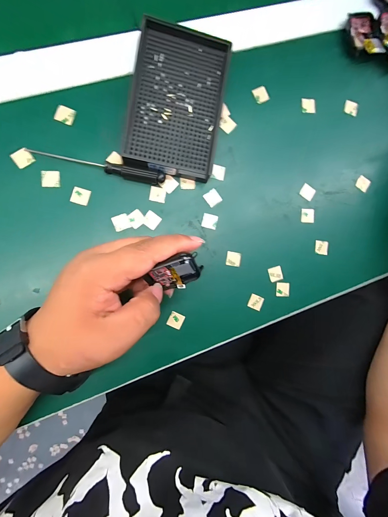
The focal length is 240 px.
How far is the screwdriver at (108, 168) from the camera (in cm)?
23.9
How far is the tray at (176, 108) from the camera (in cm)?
24.8
